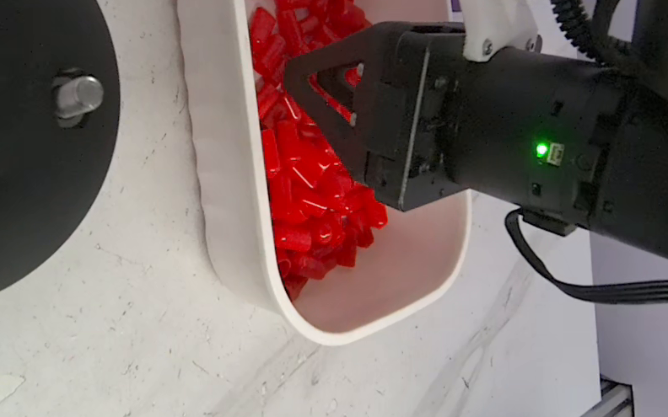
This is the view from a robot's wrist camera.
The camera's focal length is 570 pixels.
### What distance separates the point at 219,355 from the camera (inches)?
12.0

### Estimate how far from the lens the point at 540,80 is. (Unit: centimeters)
22.0

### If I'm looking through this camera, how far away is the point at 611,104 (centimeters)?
20.5

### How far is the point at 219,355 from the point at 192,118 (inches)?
4.7

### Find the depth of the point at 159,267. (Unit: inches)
10.9

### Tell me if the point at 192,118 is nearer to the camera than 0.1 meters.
no

